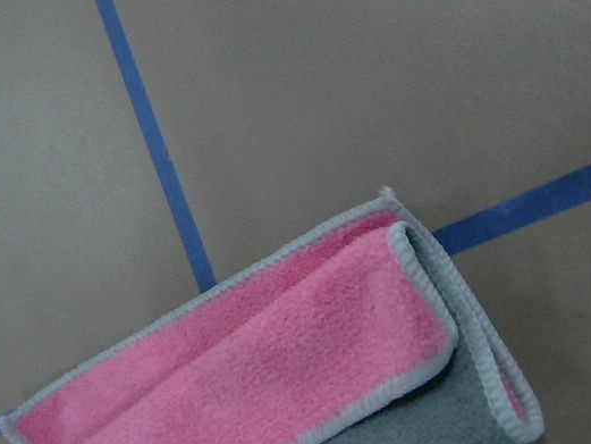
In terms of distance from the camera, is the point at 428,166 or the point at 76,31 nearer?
the point at 428,166

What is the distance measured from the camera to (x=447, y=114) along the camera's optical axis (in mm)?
181

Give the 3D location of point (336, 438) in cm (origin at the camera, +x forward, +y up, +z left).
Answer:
(19.1, -7.8, -1.5)

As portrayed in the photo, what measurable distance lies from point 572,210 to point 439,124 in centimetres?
5.1

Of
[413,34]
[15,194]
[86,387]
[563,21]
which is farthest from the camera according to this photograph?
[15,194]

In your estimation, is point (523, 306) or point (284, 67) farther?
point (284, 67)

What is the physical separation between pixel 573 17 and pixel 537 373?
11.4 cm

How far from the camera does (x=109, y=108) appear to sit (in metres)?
0.258

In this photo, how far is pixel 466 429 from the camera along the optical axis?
169 mm

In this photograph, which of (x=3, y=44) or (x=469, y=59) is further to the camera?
(x=3, y=44)

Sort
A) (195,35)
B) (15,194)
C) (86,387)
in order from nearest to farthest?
(195,35)
(86,387)
(15,194)

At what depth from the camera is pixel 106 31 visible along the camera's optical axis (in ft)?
0.849

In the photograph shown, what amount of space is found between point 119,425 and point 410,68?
0.663 feet

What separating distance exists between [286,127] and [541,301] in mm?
113

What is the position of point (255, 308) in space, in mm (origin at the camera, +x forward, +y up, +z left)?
(217, -36, 16)

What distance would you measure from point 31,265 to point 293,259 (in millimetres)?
166

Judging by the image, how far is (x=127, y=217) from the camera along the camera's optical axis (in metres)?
0.254

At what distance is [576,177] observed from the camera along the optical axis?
0.535 feet

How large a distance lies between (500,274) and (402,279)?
0.032 m

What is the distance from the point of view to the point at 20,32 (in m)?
0.290

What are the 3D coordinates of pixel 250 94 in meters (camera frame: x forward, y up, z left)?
(0.220, 0.054, 0.019)

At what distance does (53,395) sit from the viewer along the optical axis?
0.274 metres

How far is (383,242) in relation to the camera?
0.180 meters
